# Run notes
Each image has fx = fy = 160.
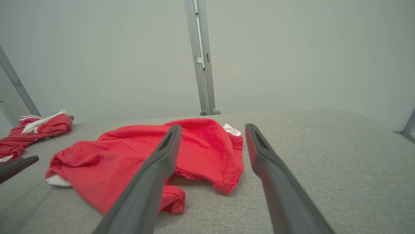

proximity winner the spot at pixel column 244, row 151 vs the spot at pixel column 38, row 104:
The spot at pixel column 244, row 151
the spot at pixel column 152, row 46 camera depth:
23 in
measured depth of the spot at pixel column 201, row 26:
22 in
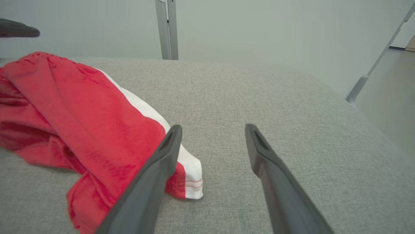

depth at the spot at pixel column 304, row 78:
15 in
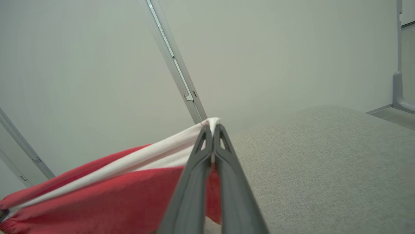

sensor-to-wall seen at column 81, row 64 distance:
27 in
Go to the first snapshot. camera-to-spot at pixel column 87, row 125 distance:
19 in
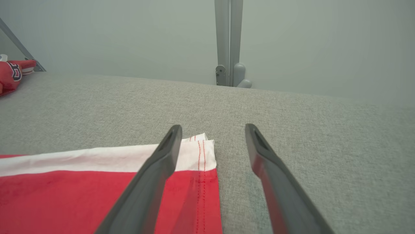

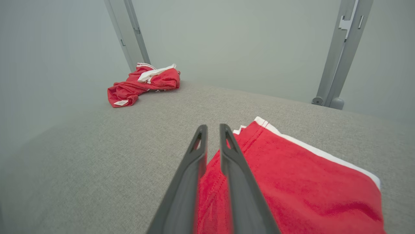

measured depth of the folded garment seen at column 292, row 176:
6 in
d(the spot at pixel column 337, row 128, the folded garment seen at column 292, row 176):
6 in
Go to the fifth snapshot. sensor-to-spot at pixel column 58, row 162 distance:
11 in
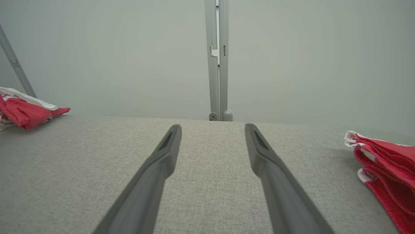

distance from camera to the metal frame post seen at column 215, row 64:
20 in
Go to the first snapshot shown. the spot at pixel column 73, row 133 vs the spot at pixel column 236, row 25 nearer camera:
The spot at pixel column 73, row 133
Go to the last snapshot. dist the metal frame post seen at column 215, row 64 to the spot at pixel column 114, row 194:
17 in
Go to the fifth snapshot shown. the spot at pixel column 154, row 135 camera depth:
11 in
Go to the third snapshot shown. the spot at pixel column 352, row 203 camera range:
8 in
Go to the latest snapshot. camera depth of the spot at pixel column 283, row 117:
21 in
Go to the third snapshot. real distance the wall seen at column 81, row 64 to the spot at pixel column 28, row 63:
11 in
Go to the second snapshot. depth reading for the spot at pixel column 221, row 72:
14 in
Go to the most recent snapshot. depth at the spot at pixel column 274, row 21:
17 in
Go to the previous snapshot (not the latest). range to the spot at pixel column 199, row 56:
27 in
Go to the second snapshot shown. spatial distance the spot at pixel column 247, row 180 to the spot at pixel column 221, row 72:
10 in
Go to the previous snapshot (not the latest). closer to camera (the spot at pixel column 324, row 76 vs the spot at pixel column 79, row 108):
The spot at pixel column 324, row 76
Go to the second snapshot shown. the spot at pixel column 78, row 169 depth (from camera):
6 in
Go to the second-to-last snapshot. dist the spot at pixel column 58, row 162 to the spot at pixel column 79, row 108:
21 in
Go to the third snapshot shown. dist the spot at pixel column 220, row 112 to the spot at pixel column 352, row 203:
21 in
